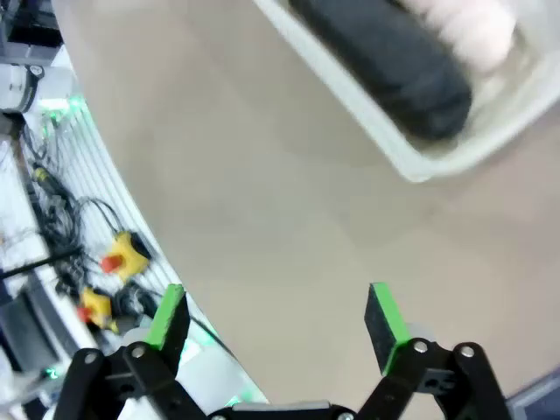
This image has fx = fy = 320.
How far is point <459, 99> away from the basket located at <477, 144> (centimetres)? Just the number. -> 5
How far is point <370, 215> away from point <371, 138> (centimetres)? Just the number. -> 8
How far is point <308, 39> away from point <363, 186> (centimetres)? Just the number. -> 16
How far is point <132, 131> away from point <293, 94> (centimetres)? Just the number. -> 26
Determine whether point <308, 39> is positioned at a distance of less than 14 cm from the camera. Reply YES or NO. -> NO
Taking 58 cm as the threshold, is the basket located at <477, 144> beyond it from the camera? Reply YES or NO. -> NO
